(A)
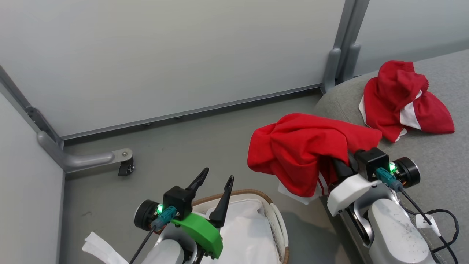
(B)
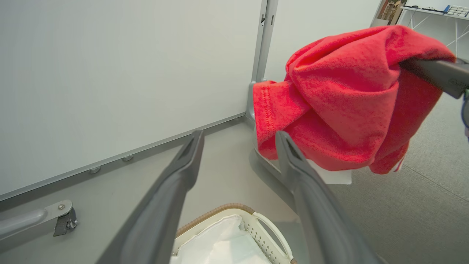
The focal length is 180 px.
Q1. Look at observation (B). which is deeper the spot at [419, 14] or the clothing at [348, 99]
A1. Farther: the spot at [419, 14]

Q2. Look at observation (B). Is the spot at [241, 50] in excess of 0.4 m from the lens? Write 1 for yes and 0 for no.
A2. 1

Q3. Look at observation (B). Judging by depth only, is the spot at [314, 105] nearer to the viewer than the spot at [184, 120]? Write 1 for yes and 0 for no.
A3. 1

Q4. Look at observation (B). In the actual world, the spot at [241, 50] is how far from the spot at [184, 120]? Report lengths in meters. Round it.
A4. Best guess: 0.36 m.

